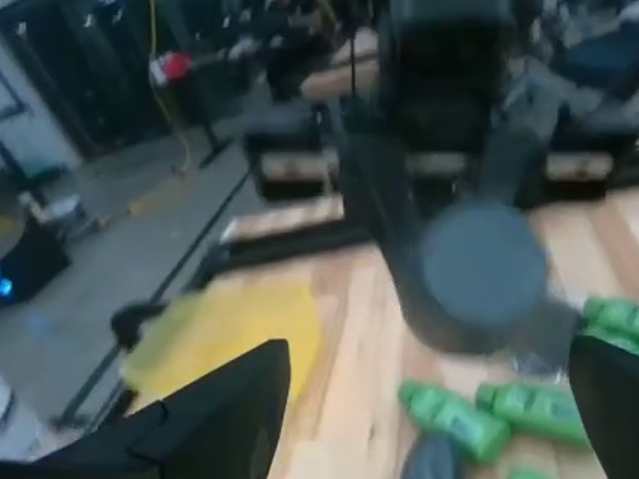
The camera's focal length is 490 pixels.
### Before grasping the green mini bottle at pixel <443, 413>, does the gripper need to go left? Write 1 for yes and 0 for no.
0

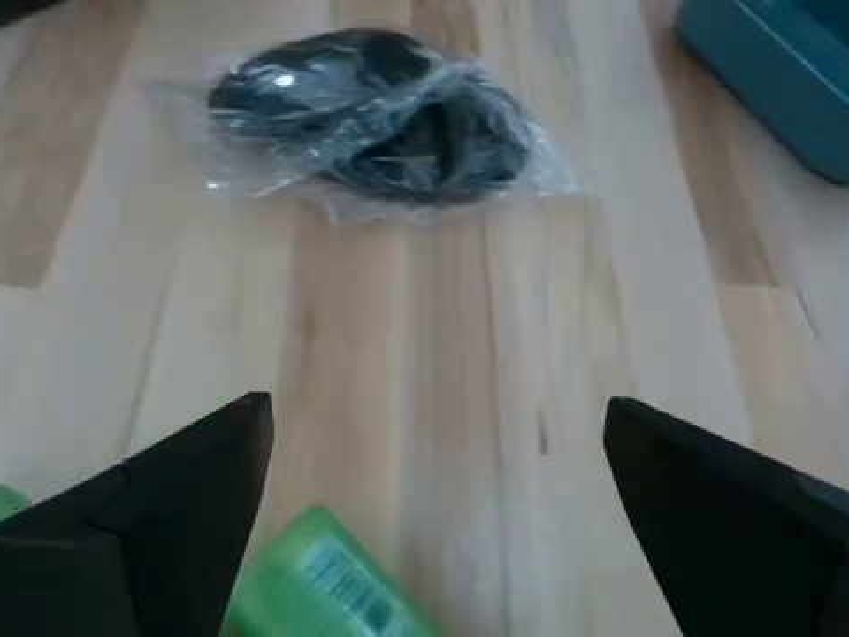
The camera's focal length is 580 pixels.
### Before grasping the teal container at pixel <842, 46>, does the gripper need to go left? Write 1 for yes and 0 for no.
0

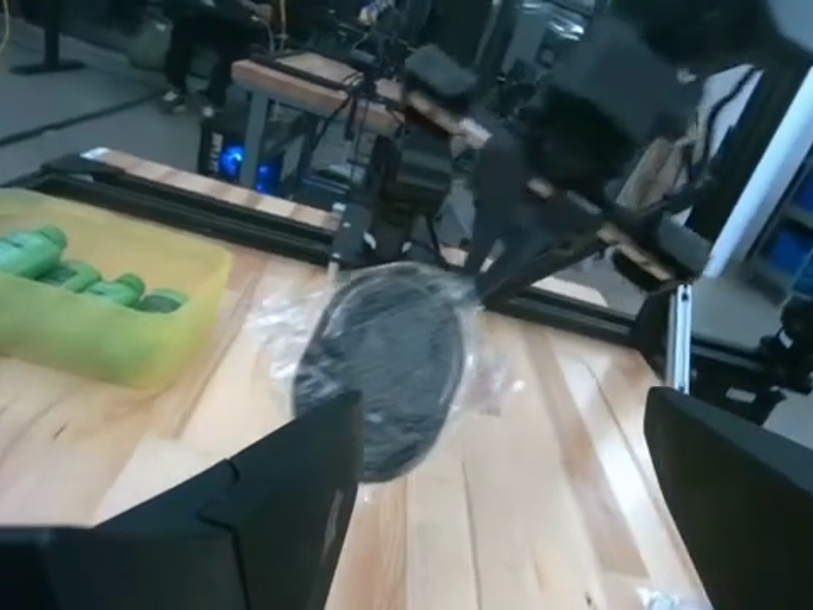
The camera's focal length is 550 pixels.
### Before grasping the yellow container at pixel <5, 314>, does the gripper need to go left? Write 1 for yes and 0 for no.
1

